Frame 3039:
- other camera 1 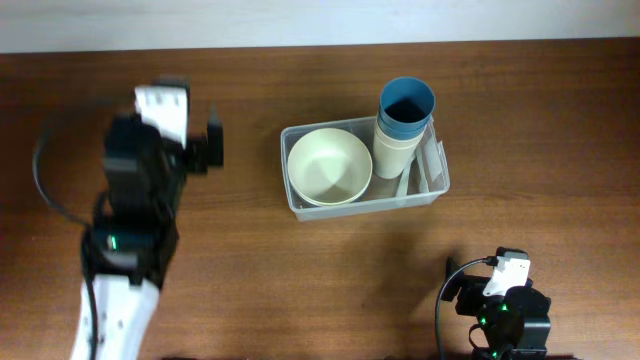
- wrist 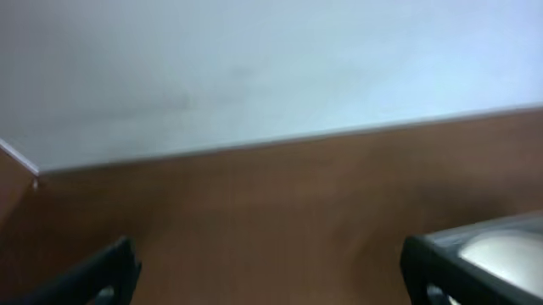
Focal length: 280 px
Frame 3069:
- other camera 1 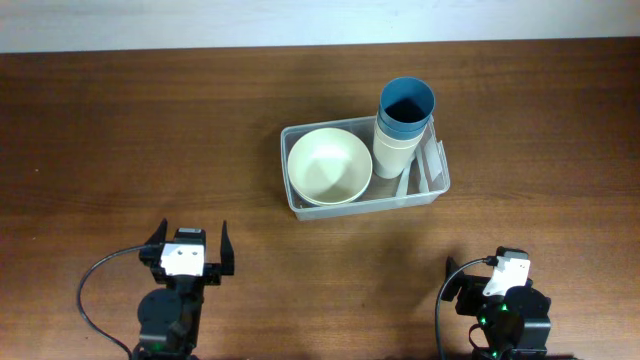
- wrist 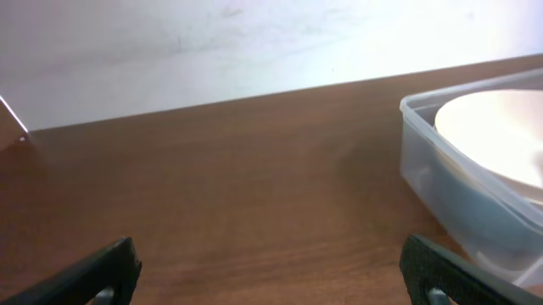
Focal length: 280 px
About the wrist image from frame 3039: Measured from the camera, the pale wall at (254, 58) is 0.452 m away.
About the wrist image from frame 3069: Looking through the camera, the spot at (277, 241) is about 0.300 m away.
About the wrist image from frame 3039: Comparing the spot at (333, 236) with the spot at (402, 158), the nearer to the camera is the spot at (333, 236).
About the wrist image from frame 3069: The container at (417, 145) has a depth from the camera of 0.288 m.
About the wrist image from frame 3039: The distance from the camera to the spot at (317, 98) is 0.518 m.
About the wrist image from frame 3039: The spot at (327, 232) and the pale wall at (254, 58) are 0.305 m apart.
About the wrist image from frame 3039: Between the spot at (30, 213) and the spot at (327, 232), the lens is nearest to the spot at (327, 232).
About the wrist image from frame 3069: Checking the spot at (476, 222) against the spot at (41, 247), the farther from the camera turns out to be the spot at (41, 247).
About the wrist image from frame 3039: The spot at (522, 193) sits 0.425 m from the camera.
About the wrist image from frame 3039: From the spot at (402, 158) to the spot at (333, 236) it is 0.203 m.
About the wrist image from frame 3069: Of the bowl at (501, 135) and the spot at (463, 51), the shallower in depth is the bowl at (501, 135).
